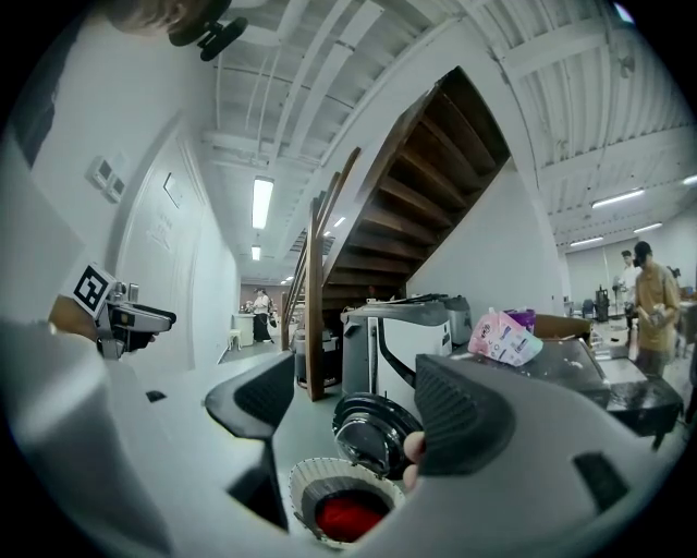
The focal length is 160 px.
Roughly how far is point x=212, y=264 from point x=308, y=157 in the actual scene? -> 2.24 m
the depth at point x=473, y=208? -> 1.57 m
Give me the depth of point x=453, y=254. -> 1.79 m
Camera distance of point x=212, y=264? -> 2.22 m
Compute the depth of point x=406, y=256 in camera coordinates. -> 1.90 m
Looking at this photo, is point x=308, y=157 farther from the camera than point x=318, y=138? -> yes
